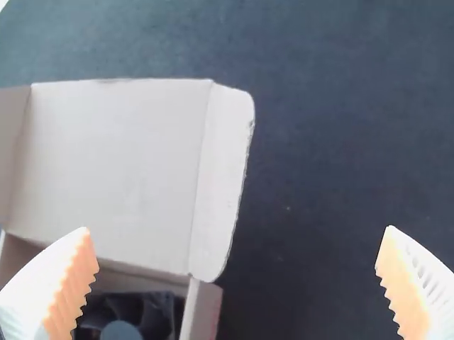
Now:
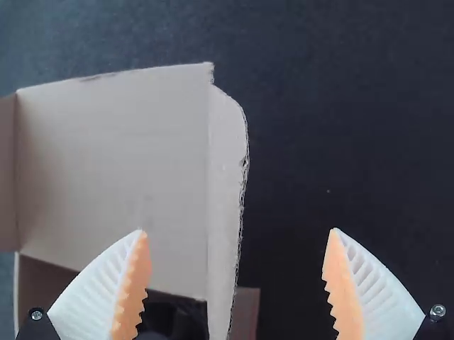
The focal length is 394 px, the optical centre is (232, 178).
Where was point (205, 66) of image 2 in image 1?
[207, 82]
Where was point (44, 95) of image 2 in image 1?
[58, 91]
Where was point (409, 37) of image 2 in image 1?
[369, 87]
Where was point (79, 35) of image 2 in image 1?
[75, 57]
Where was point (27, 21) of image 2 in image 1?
[25, 37]
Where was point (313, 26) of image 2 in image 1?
[286, 73]
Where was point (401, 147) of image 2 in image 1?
[353, 177]
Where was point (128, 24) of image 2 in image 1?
[122, 54]
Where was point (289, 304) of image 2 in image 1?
[248, 305]
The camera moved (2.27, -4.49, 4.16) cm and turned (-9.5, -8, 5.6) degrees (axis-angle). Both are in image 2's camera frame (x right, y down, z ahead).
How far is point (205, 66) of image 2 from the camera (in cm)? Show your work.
Match in image 1: (207, 82)
Lens distortion: too large to triangulate
Estimated depth ~ 19.6 cm
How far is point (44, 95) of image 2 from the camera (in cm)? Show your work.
Match in image 1: (58, 91)
Lens distortion: too large to triangulate
Estimated depth ~ 23.5 cm
